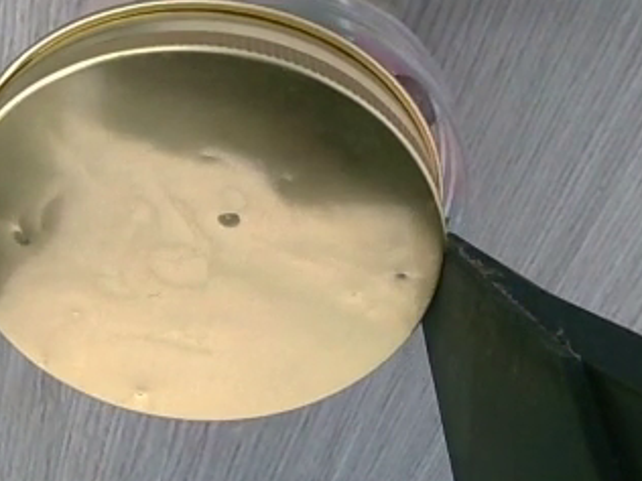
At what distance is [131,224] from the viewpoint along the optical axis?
0.402ft

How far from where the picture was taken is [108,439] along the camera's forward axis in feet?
0.897

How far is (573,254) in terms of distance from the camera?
0.803 feet

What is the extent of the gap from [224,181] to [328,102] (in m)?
0.020

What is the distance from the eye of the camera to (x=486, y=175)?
224 millimetres

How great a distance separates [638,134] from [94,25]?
160 millimetres

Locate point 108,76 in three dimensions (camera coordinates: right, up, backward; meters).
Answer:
(-0.030, 0.023, -0.107)

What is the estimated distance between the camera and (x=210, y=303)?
0.437 ft

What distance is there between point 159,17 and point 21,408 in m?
0.188

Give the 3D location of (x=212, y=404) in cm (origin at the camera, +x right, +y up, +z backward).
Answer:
(-2.0, -3.0, -14.8)

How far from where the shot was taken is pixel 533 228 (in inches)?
9.34

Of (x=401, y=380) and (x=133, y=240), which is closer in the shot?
(x=133, y=240)

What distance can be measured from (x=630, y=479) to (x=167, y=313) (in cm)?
7.6

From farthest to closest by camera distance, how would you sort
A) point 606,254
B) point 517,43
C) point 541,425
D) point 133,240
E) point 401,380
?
point 401,380 > point 606,254 > point 517,43 > point 133,240 > point 541,425

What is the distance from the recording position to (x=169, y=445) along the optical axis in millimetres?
278

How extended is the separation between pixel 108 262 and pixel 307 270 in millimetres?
32

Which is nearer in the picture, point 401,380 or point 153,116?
point 153,116

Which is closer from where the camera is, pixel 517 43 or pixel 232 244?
pixel 232 244

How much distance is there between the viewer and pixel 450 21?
0.640ft

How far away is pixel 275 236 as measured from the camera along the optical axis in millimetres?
126

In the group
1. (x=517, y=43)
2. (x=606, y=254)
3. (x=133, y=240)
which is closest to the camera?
(x=133, y=240)

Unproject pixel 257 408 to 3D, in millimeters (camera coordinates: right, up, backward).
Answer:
(-12, -31, -149)
